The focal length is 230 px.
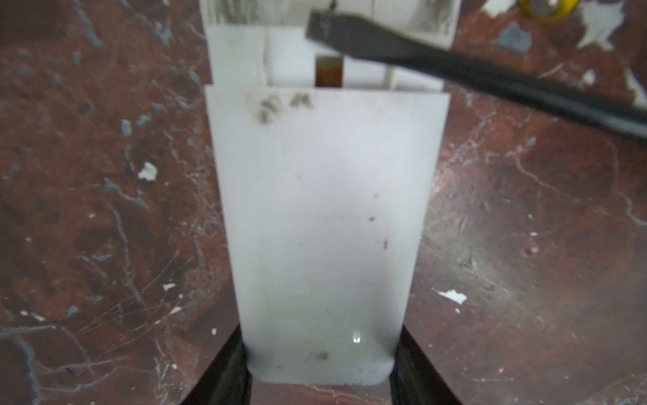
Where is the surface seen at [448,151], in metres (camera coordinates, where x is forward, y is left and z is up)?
(0.068, -0.037, 0.014)

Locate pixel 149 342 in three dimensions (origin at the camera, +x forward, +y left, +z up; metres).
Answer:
(0.102, 0.075, -0.057)

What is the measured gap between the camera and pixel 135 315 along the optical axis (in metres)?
0.10

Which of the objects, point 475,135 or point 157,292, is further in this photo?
point 157,292

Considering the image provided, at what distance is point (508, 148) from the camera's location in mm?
68

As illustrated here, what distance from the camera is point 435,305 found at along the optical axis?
0.09m

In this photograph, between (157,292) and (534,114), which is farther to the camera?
(157,292)

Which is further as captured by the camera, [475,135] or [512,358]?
[512,358]

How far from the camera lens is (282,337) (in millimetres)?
72

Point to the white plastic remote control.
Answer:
(320, 217)

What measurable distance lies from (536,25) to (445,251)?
0.206 ft

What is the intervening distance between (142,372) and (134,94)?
0.12 meters

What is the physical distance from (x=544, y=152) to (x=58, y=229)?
0.16 meters

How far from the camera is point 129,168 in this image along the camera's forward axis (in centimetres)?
7.2

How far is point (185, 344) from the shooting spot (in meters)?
0.10

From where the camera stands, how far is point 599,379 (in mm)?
106

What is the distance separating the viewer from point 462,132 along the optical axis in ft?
0.22

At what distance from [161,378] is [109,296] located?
0.05 meters
